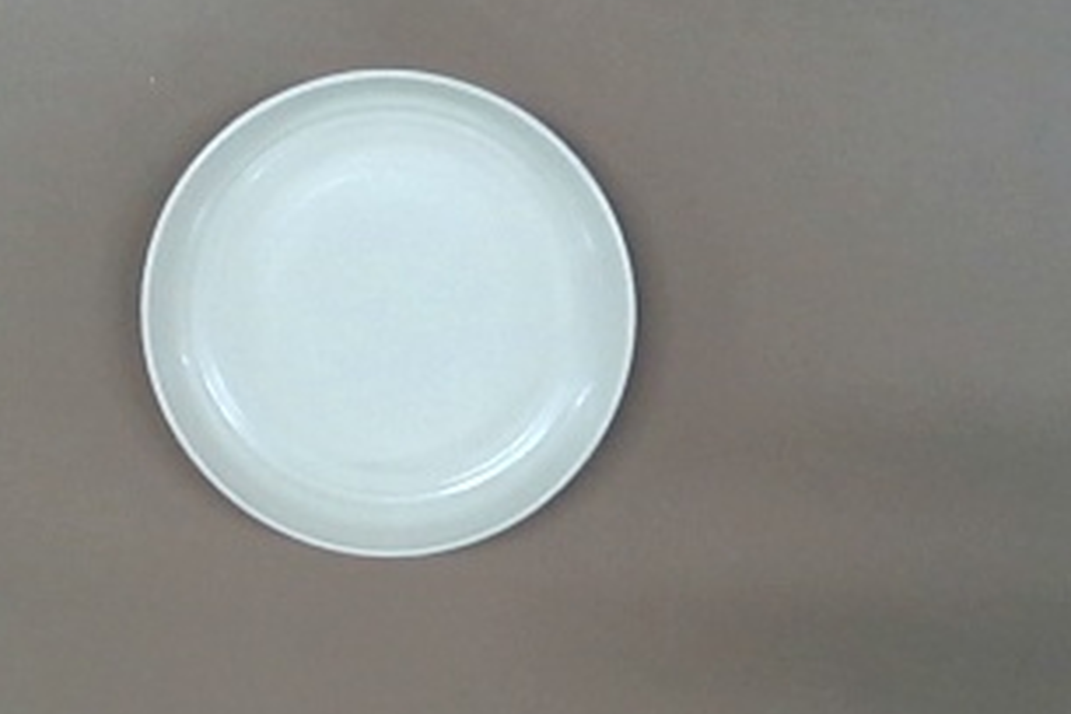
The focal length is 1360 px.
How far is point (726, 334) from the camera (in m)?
0.561
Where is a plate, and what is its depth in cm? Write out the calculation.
Position in the image: (386, 281)
Opposite edges: (141, 313), (635, 313)
Apparent size = 635 - 141 = 494 px
Physical size ≈ 19.9 cm
Distance from the camera = focal length * physical size / apparent size = 1360 * 19.9 / 494 = 54.8 cm
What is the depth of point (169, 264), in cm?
55.0
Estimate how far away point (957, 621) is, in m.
0.582
